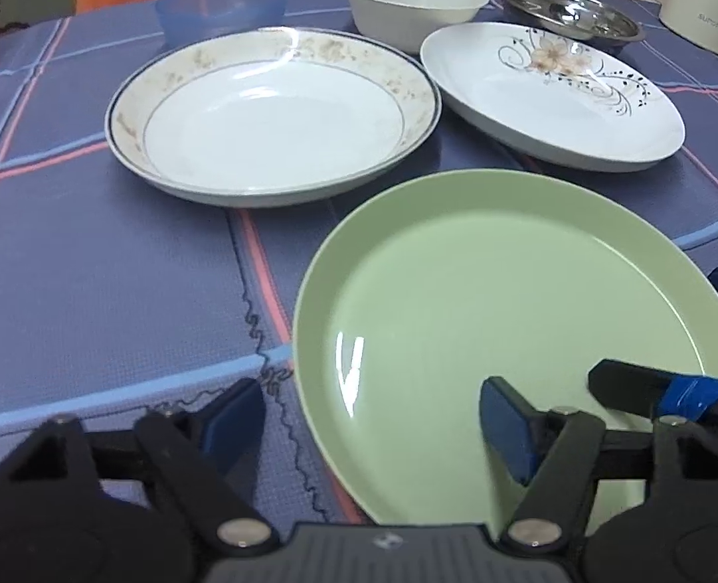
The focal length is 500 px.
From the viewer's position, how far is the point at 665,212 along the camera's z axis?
0.240 meters

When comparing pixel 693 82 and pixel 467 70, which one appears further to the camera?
pixel 693 82

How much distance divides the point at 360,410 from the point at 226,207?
10.0cm

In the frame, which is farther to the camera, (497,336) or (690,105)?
(690,105)

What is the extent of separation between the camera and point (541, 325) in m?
0.184

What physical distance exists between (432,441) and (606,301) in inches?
3.91

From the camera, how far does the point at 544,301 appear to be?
191 mm

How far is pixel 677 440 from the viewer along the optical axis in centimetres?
8.0

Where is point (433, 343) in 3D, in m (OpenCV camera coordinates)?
(0.027, 0.019, 0.178)

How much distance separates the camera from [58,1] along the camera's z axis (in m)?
1.038

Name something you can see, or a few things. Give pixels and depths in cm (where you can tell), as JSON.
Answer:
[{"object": "blue bowl", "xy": [220, 5]}, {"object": "steel dish", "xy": [568, 12], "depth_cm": 37.7}, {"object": "white bowl", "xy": [414, 3]}, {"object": "blue checked cloth", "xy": [44, 291], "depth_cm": 18.2}]

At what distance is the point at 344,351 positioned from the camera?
0.171 meters

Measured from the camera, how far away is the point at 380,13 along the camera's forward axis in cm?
30.2

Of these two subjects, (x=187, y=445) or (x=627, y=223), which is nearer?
(x=187, y=445)

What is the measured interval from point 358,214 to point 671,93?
354 millimetres

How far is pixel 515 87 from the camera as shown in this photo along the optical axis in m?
0.310

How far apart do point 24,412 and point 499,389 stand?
0.164 m

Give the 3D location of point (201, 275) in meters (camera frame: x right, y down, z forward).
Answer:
(-0.064, -0.006, 0.193)
